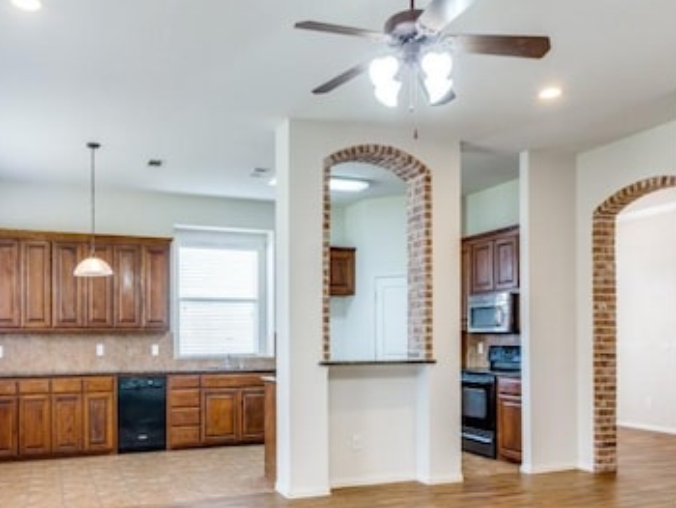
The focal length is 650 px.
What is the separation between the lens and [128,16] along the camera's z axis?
3498 mm

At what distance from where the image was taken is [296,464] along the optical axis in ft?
15.9

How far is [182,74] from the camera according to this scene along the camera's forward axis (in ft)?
14.0

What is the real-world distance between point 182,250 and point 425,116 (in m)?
3.79

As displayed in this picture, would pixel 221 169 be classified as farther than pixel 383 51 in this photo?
Yes

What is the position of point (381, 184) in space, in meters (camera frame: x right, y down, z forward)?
(0.47, -0.75, 7.53)

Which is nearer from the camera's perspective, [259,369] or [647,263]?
[259,369]

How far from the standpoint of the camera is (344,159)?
546 cm

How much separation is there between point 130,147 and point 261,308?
117 inches

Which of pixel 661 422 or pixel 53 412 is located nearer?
pixel 53 412

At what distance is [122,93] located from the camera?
4.56 m

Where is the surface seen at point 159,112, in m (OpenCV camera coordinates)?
(-1.36, -1.05, 4.97)

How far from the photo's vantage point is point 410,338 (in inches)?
226

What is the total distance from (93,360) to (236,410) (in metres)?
1.76

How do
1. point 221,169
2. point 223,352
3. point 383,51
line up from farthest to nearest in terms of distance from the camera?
point 223,352, point 221,169, point 383,51

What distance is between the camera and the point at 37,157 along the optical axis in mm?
6044

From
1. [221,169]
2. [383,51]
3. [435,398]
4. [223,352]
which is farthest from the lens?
[223,352]

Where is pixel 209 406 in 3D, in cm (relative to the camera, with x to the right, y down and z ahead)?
(-143, 170, 695)

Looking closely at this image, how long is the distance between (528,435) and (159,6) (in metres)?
4.67

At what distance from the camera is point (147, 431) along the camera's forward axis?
6663 mm

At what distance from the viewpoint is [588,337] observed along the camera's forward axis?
617 centimetres

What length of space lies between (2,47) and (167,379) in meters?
3.97

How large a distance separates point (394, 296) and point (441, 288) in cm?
258
